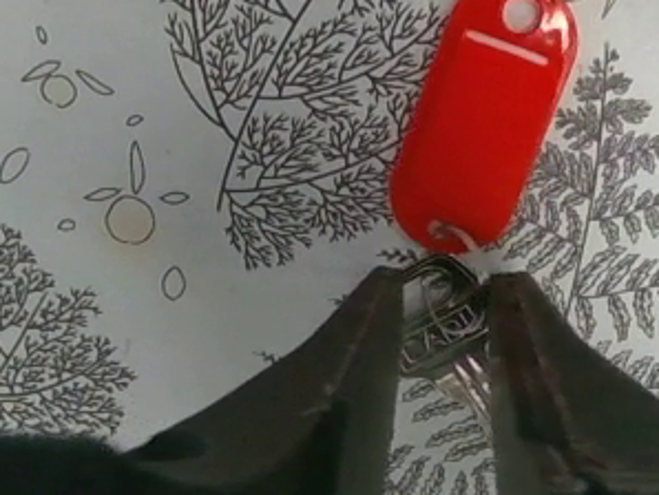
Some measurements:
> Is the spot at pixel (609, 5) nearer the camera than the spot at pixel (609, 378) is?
No
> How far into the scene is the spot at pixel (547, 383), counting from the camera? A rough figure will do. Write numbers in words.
Nine centimetres
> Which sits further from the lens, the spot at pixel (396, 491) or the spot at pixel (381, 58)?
The spot at pixel (396, 491)
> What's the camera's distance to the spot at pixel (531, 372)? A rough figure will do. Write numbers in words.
Nine centimetres
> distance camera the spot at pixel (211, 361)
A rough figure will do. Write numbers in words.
Seventeen centimetres
